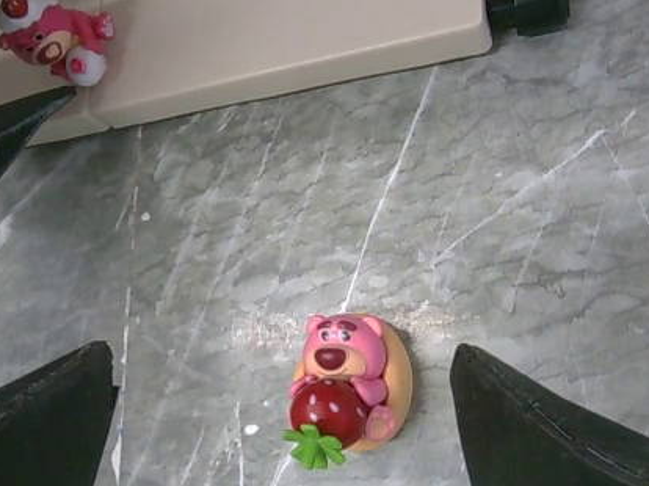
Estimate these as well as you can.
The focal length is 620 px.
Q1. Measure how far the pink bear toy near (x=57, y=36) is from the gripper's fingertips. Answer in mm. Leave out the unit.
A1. 275

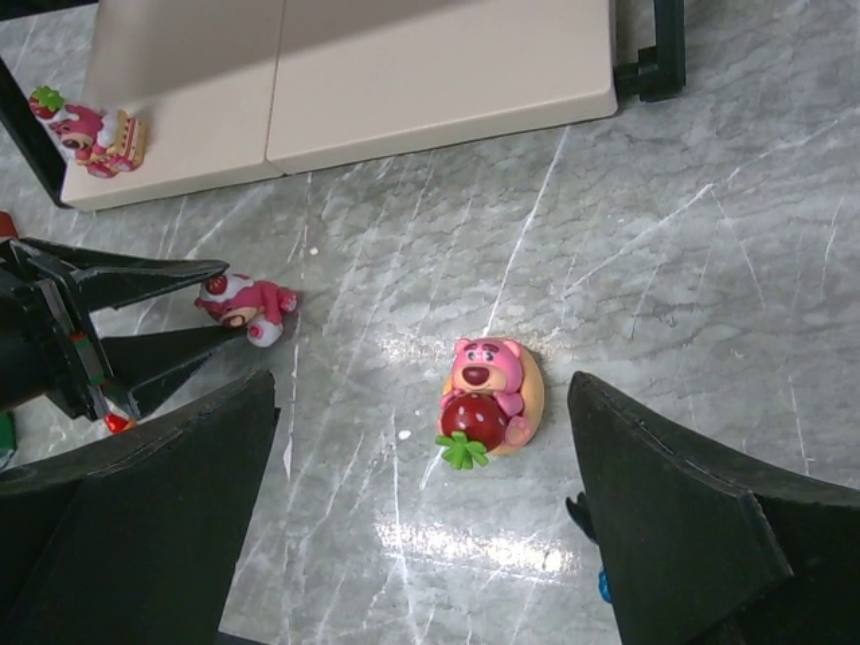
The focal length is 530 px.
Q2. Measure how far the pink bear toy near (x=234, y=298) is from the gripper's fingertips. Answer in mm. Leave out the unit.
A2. 213

